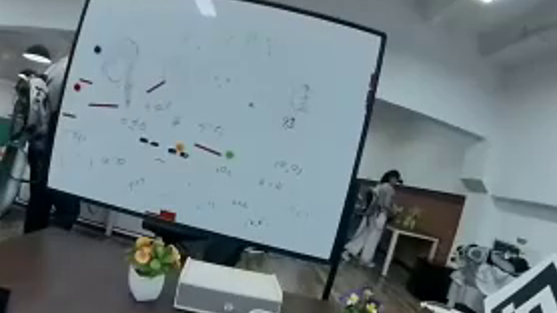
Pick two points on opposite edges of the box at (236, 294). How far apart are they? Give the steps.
Physical size: about 23.5 cm
Edge pixels: (180, 283), (282, 303)
Size in pixels = sqrt((282 - 180)^2 + (303 - 283)^2) = 104 px
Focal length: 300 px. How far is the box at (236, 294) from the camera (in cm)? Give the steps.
Depth = focal length * physical size / size in pixels = 300 * 23.5 / 104 = 67.8 cm
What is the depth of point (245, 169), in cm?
105.7
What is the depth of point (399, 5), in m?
2.915
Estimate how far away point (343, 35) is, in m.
0.987
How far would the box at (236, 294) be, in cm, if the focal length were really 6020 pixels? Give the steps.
Depth = focal length * physical size / size in pixels = 6020 * 23.5 / 104 = 1360.3 cm
